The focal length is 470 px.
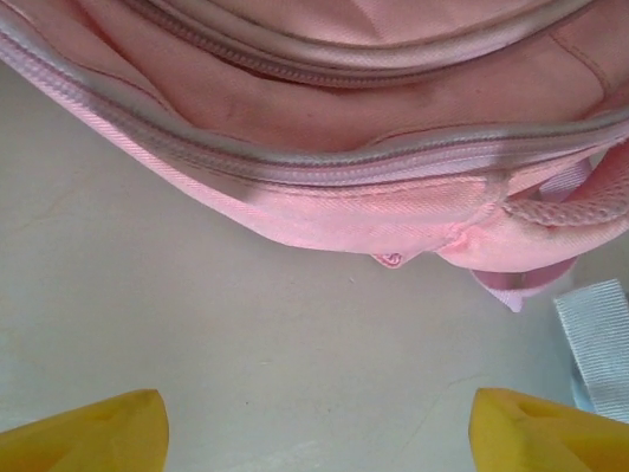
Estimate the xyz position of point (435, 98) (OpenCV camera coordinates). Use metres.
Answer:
(0.033, -0.037, 0.125)

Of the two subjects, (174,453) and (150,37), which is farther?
(174,453)

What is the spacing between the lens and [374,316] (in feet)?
0.60

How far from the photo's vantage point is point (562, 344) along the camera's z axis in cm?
22.3

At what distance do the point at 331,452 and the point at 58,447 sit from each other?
121 mm

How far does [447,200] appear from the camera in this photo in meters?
0.12

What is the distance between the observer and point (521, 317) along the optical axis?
0.701 ft

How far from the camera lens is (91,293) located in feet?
0.47

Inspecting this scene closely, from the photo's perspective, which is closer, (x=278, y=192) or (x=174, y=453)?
(x=278, y=192)

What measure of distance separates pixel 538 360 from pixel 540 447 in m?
0.17

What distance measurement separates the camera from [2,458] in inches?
2.68

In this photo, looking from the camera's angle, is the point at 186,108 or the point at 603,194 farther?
the point at 603,194

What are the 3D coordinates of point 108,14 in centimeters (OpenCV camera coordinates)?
(-4.5, -4.9, 10.1)

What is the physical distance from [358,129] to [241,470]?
121 millimetres

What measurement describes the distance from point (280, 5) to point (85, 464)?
0.10 metres

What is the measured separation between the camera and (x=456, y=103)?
127 millimetres

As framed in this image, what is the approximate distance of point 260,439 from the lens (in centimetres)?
16.2
